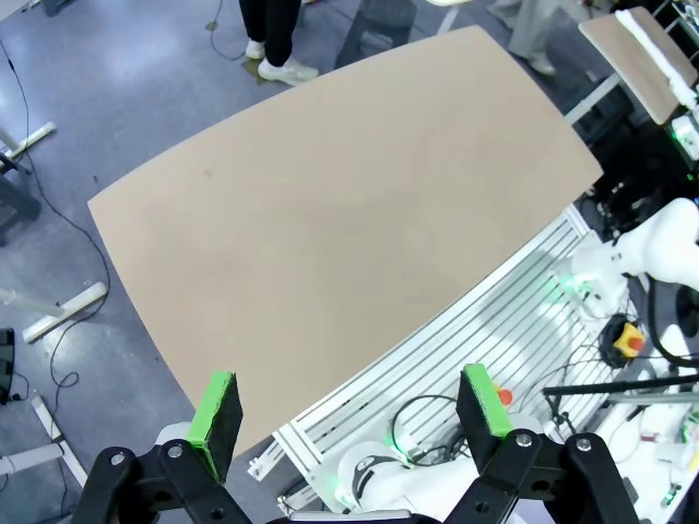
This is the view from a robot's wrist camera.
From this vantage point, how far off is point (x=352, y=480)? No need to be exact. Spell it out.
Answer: Seventy centimetres.
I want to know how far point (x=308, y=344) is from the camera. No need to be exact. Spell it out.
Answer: Seventy-two centimetres.
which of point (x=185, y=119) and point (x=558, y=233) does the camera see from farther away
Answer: Point (x=185, y=119).
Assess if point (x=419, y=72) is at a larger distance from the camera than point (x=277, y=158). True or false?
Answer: True.
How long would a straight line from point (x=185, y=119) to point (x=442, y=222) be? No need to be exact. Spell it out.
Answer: One hundred fifty-two centimetres.
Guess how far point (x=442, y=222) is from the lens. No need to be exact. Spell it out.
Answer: Eighty-three centimetres.
